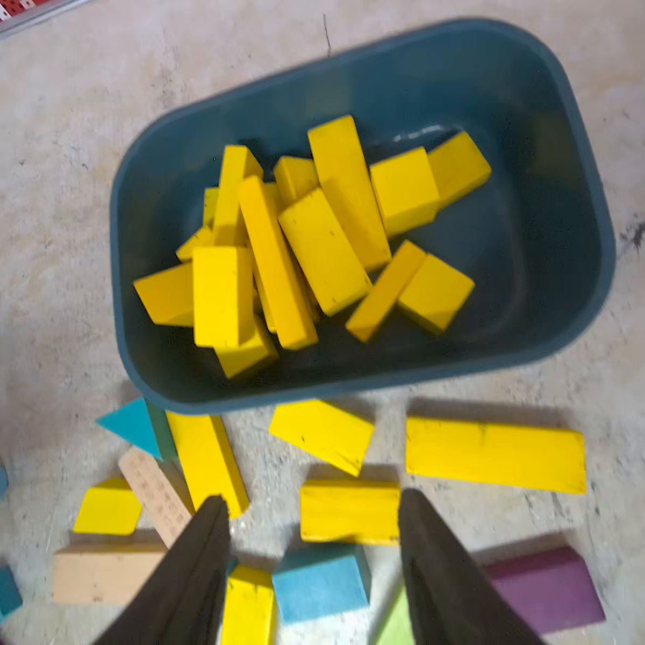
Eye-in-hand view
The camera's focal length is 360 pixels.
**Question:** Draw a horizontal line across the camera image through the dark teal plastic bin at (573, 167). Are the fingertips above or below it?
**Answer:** below

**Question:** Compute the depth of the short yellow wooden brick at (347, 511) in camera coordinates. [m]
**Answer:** 0.210

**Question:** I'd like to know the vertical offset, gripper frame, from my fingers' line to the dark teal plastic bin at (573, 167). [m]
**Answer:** 0.071 up

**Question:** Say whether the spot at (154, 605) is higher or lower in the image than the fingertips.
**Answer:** lower

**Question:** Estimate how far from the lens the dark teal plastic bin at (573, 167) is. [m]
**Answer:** 0.168

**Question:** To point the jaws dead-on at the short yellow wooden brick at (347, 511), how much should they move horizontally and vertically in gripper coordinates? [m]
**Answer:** 0.021 right, 0.100 down

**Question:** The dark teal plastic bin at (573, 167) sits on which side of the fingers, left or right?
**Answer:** right

